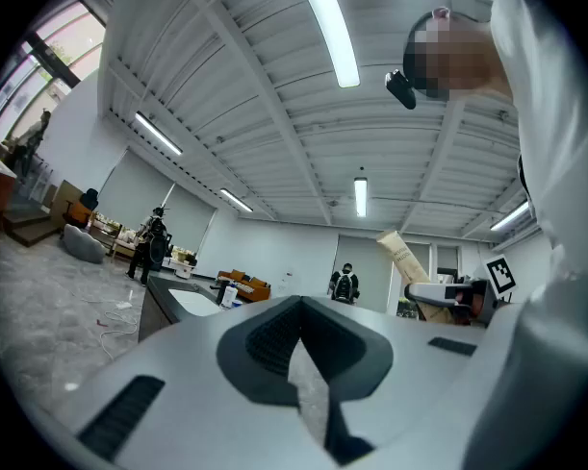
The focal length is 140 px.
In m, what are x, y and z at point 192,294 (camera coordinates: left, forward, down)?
(0.760, 0.937, 0.455)

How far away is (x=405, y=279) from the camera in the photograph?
0.668 ft

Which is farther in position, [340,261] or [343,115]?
[340,261]

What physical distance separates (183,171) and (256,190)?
2.493m

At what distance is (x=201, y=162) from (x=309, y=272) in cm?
407.8

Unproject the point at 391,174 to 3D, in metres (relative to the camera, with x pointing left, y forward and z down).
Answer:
(-1.560, 1.947, -0.965)

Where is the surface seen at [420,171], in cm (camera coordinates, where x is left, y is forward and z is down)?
(-191.1, 165.3, -94.8)

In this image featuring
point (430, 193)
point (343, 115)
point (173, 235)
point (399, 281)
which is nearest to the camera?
point (343, 115)

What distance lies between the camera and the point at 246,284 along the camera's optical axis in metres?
4.229

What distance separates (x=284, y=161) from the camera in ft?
7.950

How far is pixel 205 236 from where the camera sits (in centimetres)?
473.6

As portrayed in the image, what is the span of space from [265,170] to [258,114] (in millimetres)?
1259

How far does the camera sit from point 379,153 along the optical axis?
166.9 centimetres

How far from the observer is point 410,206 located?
2457 mm

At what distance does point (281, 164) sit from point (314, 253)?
2.625 metres

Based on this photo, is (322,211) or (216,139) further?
(322,211)

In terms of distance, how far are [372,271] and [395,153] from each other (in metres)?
2.951

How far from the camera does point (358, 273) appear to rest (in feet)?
11.920

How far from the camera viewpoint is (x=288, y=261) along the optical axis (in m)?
4.344

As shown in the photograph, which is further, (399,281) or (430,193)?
(399,281)

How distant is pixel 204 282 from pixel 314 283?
3495 mm

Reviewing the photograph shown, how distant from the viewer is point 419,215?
2676 mm

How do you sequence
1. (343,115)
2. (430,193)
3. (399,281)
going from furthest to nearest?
(399,281), (430,193), (343,115)
